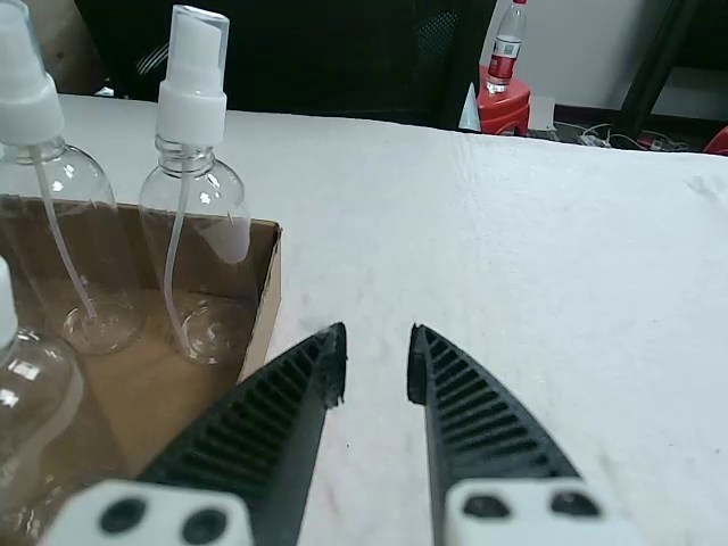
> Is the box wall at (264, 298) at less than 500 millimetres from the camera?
yes
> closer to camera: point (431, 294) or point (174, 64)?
point (174, 64)
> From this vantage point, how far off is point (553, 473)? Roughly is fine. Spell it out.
eighty-one millimetres
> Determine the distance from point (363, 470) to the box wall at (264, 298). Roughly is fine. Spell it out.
one hundred four millimetres
